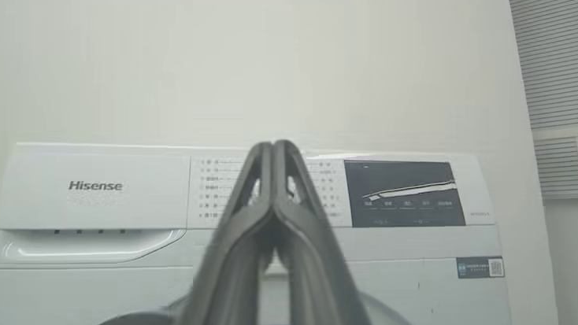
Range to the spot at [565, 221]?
166.2 centimetres
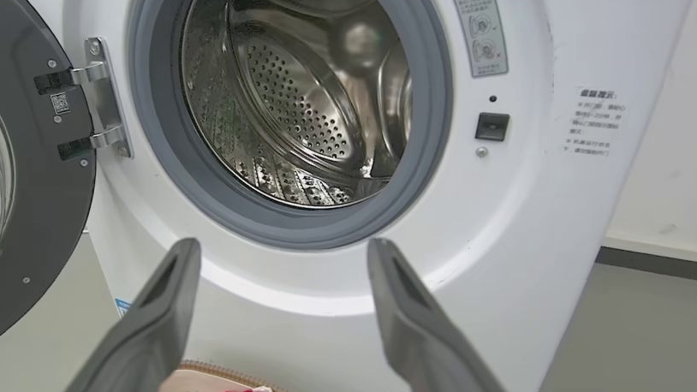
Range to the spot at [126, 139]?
48.5 centimetres
